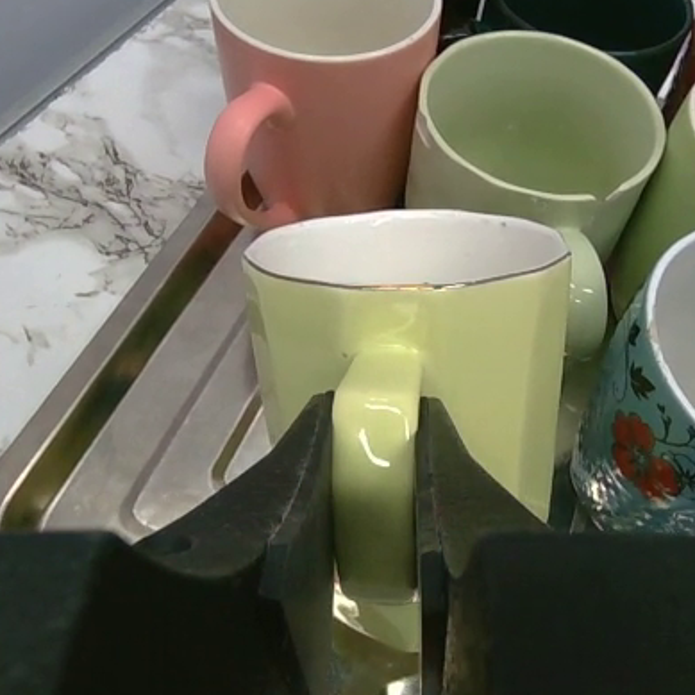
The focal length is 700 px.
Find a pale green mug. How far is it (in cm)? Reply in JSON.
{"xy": [538, 127], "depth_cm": 29.2}
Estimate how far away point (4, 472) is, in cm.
23.4
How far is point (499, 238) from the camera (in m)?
0.203
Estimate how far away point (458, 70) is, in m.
0.261
